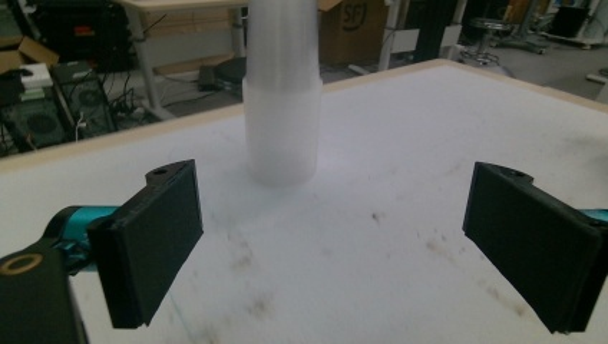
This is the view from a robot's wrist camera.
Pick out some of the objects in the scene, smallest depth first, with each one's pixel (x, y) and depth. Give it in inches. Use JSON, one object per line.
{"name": "white desk", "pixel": [374, 248], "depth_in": 9.7}
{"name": "translucent plastic cup", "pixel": [283, 85], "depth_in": 9.9}
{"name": "white desk", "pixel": [151, 53], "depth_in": 62.7}
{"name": "cardboard box", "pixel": [27, 50], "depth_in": 69.5}
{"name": "cardboard box", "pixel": [207, 19], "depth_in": 71.1}
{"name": "black computer tower", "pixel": [96, 32], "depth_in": 84.7}
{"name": "cardboard box", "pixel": [350, 30], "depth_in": 99.4}
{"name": "stool", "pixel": [491, 26], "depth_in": 101.2}

